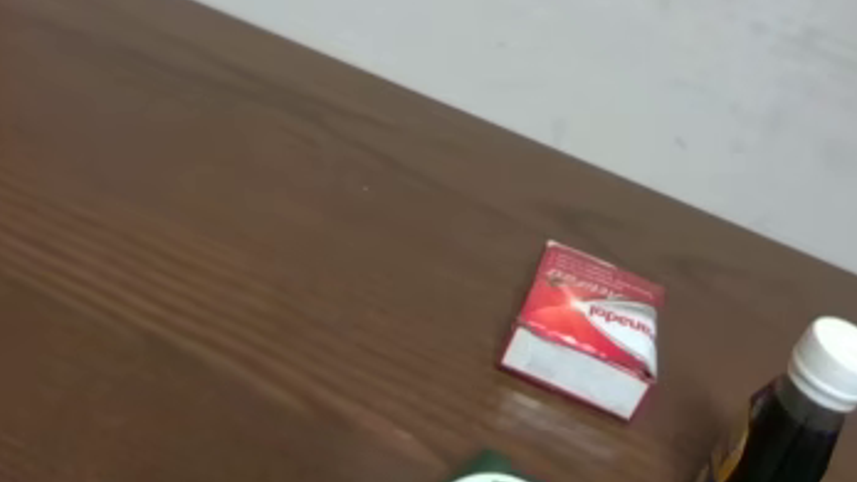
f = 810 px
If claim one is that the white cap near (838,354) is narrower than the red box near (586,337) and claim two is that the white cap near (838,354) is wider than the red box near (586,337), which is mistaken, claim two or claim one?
claim two
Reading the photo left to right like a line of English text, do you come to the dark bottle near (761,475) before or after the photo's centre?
after
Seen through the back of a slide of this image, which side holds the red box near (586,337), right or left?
left
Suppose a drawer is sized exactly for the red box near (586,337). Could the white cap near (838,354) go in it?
yes
